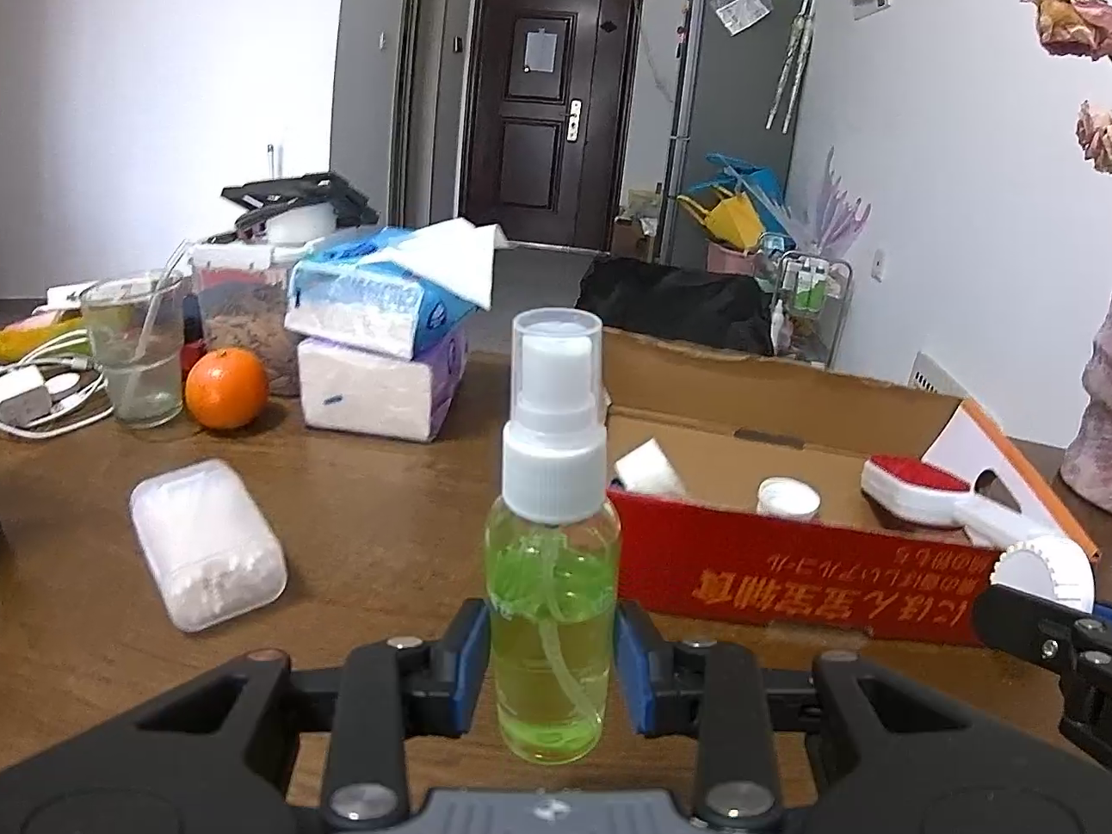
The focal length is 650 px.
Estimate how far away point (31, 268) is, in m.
2.64
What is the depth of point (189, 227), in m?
2.52
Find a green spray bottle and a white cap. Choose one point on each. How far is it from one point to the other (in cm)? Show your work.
Green spray bottle: pixel (551, 549), depth ≈ 13.1 cm
White cap: pixel (556, 432), depth ≈ 12.3 cm
Difference across the image ≈ 2.4 cm
Depth difference = 13.1 - 12.3 = 0.8 cm
Total distance = √(difference across the image² + depth difference²) = √(2.4² + 0.8²) = 2.5 cm
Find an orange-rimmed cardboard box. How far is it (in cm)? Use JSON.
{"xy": [732, 421], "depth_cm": 50.3}
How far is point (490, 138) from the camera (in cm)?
427.5
